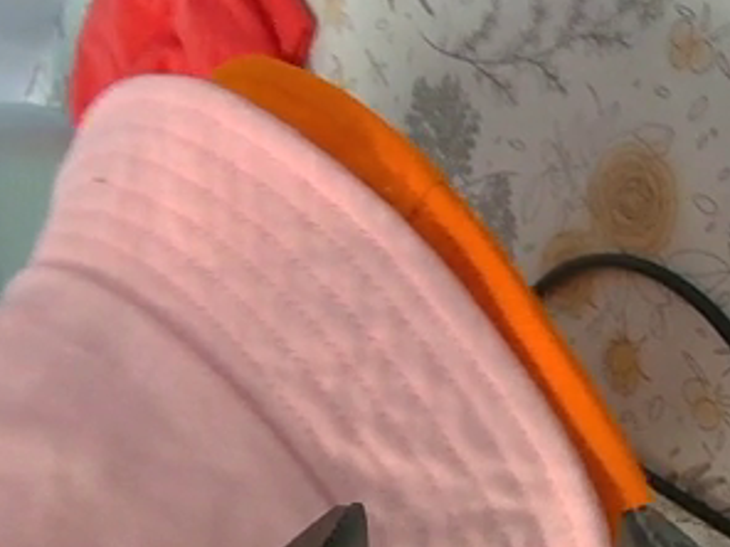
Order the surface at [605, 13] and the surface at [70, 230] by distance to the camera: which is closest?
The surface at [70, 230]
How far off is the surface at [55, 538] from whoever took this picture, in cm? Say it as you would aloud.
Nineteen centimetres
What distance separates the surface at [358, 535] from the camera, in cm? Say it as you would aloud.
Fourteen centimetres
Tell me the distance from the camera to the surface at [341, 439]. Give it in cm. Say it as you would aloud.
Twenty-one centimetres
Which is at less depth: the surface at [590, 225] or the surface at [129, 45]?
The surface at [590, 225]
